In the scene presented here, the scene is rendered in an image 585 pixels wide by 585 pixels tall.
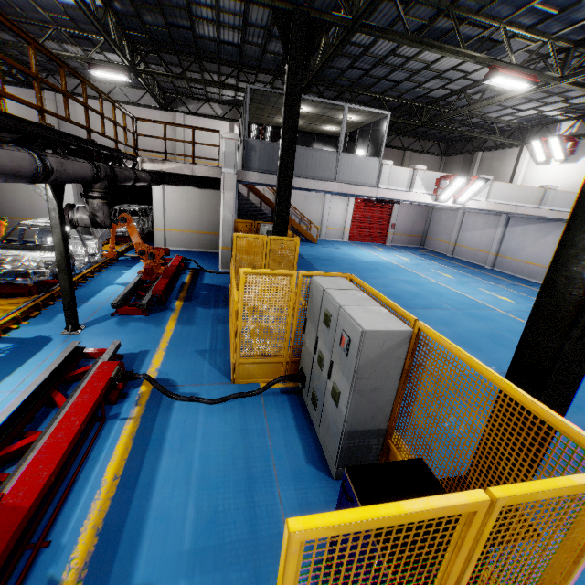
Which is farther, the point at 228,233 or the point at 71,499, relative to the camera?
the point at 228,233

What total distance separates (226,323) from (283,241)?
2990mm

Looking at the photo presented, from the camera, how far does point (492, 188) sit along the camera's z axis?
14.7m

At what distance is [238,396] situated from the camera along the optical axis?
5.14 m

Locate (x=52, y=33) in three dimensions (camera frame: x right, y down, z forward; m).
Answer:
(-10.17, -10.98, 12.40)

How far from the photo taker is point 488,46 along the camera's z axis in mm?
10359

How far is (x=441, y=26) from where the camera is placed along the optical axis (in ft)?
31.4

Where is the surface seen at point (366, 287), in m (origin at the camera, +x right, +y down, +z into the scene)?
(1.18, -0.08, 4.64)

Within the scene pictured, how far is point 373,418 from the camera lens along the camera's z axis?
143 inches

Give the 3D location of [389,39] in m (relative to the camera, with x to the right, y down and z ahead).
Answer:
(2.81, -7.30, 8.45)

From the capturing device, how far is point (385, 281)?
46.1ft

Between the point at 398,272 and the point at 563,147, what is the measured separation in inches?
441

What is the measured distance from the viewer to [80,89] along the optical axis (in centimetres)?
1905

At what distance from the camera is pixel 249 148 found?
11672 millimetres

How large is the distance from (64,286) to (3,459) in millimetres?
3791

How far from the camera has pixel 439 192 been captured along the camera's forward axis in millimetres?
14039

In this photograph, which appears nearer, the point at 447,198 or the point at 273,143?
the point at 273,143

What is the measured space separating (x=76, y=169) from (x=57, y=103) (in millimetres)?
20401

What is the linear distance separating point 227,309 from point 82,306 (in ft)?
12.6

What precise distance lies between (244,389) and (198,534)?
243 cm

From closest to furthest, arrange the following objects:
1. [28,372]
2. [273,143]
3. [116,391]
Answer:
[116,391] < [28,372] < [273,143]

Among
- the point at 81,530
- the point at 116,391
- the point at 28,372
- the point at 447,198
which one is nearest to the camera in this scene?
the point at 81,530

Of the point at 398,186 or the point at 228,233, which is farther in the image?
the point at 398,186
